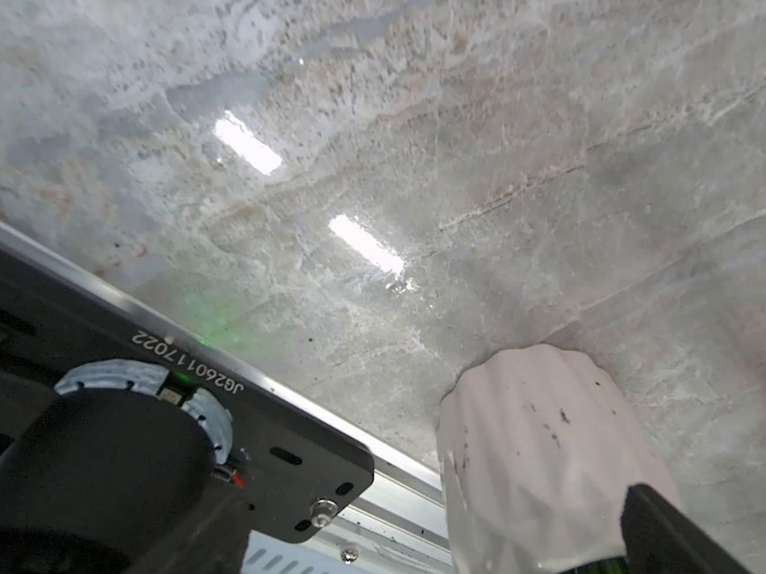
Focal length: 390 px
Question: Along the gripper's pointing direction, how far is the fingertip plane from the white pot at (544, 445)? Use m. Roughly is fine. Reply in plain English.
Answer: Along where the gripper points, the separation between its tips and the white pot at (544, 445) is 0.04 meters.

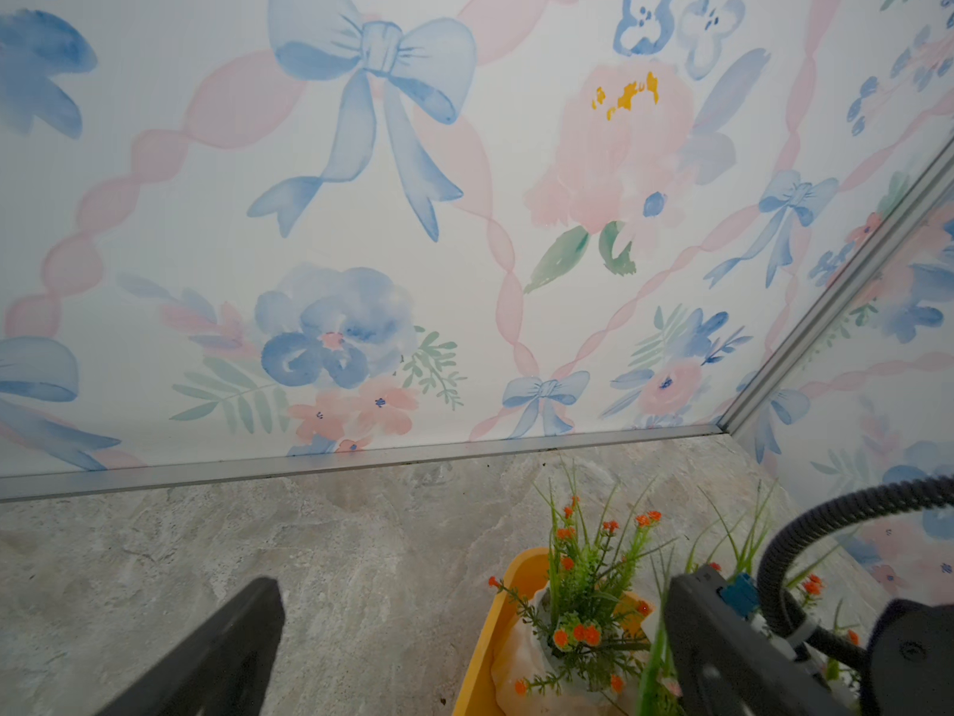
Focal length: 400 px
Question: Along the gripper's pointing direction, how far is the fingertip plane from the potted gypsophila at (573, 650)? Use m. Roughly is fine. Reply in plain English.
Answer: Along where the gripper points, the separation between its tips and the potted gypsophila at (573, 650) is 0.09 meters.

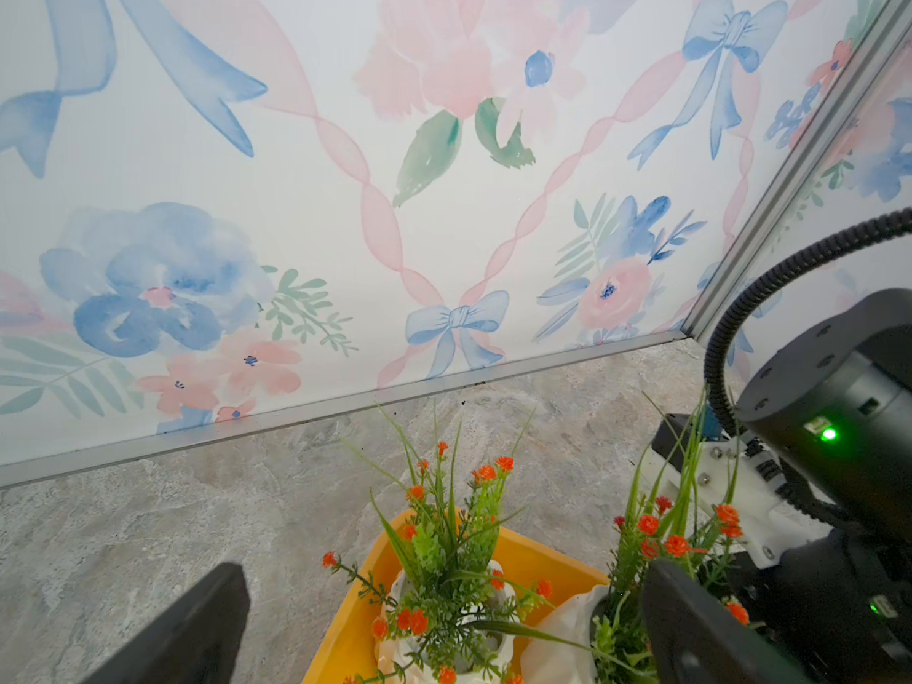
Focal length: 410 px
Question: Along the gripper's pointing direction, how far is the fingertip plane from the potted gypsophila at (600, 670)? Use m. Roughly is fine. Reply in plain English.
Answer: Along where the gripper points, the separation between its tips and the potted gypsophila at (600, 670) is 0.05 meters.

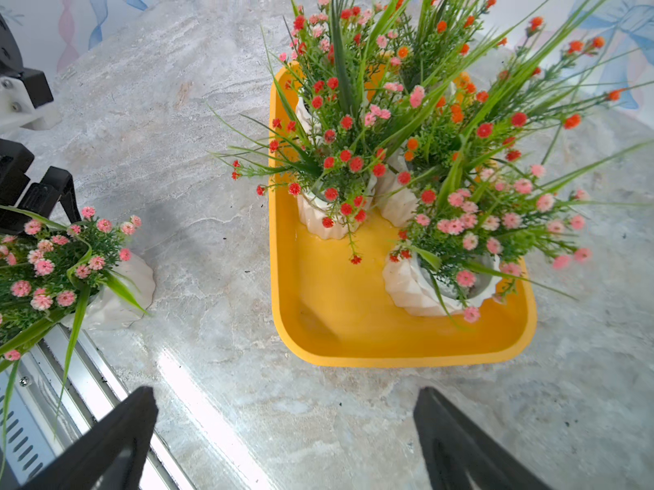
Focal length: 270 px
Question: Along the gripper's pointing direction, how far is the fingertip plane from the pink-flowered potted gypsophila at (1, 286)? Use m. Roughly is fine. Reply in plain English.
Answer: Along where the gripper points, the separation between its tips and the pink-flowered potted gypsophila at (1, 286) is 0.12 meters.

